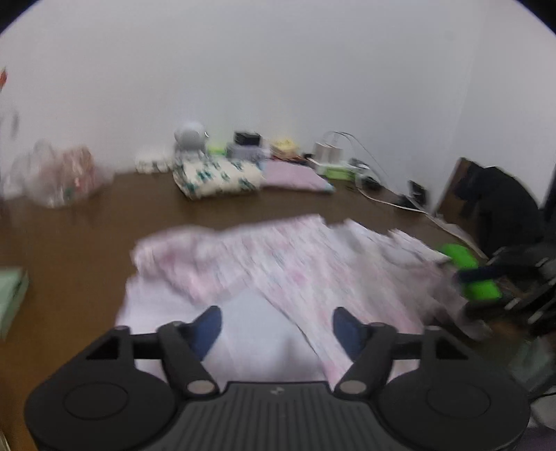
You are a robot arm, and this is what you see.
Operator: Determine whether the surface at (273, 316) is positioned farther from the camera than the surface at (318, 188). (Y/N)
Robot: N
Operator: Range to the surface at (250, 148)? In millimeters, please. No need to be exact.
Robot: Around 647mm
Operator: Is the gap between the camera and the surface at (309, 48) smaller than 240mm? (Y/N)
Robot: N
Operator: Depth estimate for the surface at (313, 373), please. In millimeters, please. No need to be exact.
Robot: Around 216mm
